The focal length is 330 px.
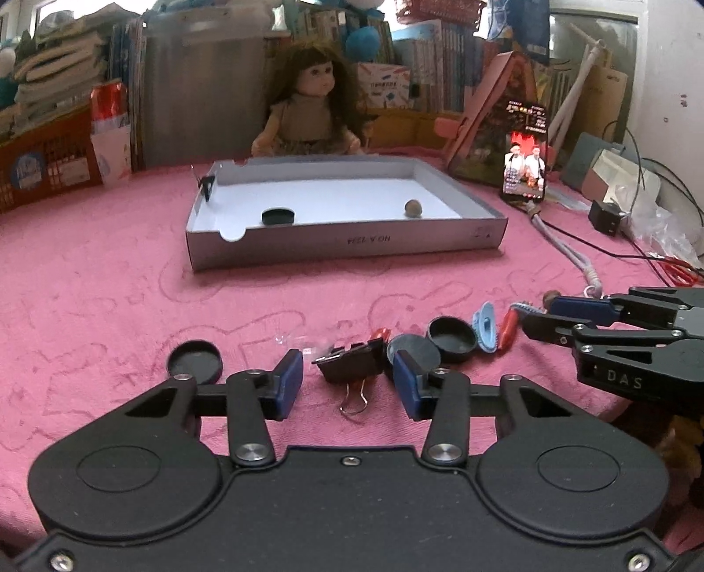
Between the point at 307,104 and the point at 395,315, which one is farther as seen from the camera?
the point at 307,104

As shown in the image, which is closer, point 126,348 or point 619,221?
point 126,348

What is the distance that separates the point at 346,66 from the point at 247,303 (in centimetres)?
46.9

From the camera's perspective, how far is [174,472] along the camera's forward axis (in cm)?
4.8

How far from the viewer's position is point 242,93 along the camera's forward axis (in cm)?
51.4

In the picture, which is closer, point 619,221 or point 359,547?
point 359,547

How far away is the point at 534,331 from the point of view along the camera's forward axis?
19.4 cm

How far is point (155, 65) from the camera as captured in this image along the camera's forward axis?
424mm

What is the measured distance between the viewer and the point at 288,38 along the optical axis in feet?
1.600

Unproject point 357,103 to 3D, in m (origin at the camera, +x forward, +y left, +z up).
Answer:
(0.534, -0.012, 0.313)

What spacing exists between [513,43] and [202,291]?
875mm

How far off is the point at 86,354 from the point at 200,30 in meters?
0.577

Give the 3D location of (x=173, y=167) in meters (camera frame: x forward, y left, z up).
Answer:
(0.510, 0.322, 0.198)

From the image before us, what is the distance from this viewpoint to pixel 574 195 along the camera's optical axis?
0.596 m

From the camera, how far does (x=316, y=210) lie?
1.201 feet

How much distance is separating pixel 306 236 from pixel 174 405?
0.197m

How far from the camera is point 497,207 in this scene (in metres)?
0.438

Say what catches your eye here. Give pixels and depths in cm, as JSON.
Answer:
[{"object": "black binder clip", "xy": [353, 364], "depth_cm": 16.0}, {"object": "black cap", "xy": [278, 216], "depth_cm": 32.9}, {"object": "brown nut", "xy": [412, 207], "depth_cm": 36.8}, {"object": "pink towel", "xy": [133, 282], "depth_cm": 23.2}, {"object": "shallow grey box", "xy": [344, 245], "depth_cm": 27.3}]
